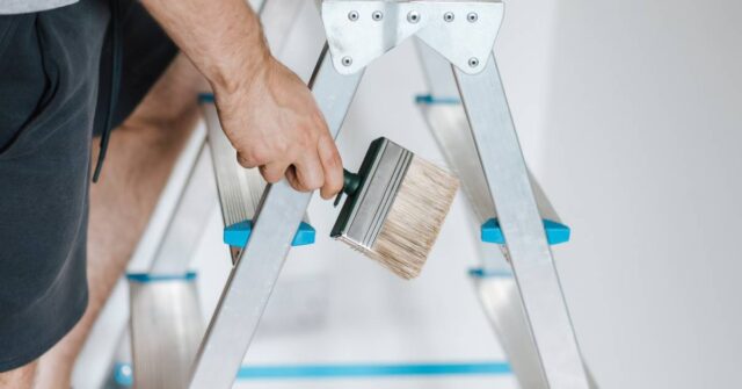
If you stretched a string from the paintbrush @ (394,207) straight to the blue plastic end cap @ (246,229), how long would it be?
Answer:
0.13m
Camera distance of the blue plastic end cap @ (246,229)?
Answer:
1.16m
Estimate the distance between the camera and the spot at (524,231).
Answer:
1.17m
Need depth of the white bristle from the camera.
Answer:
1.21m
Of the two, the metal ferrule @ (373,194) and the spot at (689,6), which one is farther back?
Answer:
The spot at (689,6)
